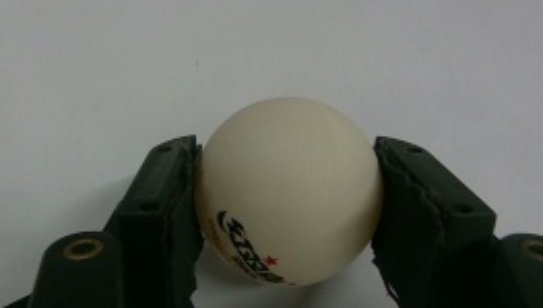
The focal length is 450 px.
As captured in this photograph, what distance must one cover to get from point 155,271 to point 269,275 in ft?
0.061

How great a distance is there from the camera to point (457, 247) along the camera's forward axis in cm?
7.1

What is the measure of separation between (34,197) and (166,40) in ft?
0.221

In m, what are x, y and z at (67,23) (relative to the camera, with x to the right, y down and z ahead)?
(-0.069, -0.044, 0.148)

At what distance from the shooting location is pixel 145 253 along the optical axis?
0.231ft

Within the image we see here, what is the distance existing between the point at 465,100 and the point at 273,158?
0.354 ft

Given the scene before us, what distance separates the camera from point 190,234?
8.6cm

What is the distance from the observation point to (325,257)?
0.073m

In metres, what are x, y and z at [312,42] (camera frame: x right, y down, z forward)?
(0.014, -0.039, 0.159)

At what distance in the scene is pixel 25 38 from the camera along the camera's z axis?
0.466ft

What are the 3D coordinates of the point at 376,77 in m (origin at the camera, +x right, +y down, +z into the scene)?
(0.035, -0.026, 0.154)

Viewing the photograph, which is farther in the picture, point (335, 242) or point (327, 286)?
point (327, 286)

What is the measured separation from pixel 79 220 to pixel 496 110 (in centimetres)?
13.4

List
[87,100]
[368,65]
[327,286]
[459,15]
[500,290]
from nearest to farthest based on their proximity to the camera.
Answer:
[500,290], [327,286], [87,100], [368,65], [459,15]

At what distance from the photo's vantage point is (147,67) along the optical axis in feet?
0.467

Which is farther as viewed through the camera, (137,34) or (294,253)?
(137,34)

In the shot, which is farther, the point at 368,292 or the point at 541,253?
the point at 368,292

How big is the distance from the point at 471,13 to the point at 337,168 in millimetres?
141

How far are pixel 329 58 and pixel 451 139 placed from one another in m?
0.047

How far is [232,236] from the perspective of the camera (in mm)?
71

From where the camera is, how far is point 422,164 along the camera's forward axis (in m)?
0.085

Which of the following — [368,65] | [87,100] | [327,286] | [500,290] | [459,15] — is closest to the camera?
[500,290]

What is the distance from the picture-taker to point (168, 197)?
0.075 metres
